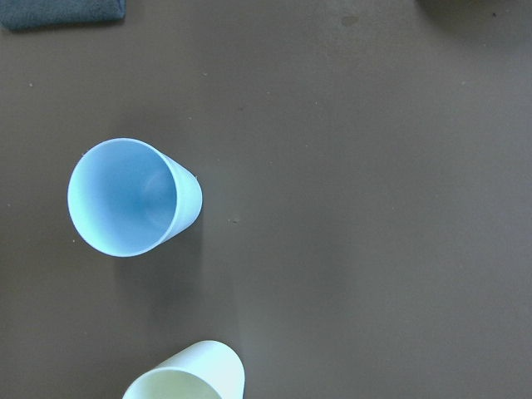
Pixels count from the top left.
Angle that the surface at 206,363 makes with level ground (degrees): 83 deg
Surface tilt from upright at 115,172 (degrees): 5 deg
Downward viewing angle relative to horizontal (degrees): 82 deg
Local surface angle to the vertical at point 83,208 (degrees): 9 deg
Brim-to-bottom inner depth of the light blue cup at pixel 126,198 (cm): 8.1cm
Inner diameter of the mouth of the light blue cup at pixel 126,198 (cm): 7.2cm
